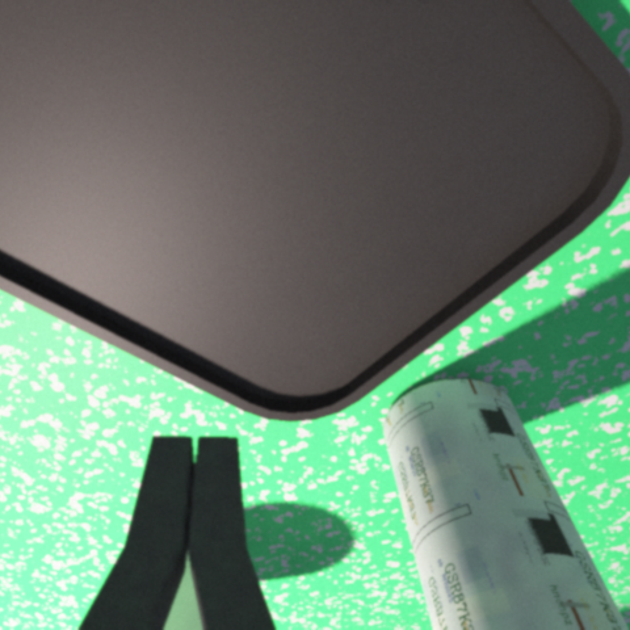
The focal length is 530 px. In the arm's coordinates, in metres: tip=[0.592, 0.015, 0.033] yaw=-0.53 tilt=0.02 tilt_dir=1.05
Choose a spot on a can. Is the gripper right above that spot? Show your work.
Can: at (488, 516)
Going straight down, the gripper lands at: (216, 228)
Error right in the picture ≈ 0.107 m
Error up in the picture ≈ -0.084 m
Picture right, in the arm's axes = (cos(yaw), sin(yaw)) = (cos(-0.53), sin(-0.53)) = (0.863, -0.506)
Picture up, in the arm's axes = (-sin(yaw), cos(yaw)) = (0.506, 0.863)
Move = error right × picture right + error up × picture up = 0.107 × (0.863, -0.506) + (-0.084) × (0.506, 0.863) = (0.050, -0.127) m
Target = tip + move = (0.592, 0.015) + (0.050, -0.127) = (0.642, -0.112) m
Distance to move = √(0.050² + (-0.127)²) = 0.136 m
Lined up (within 0.02 m)? 0.136 ≥ 0.02, so no
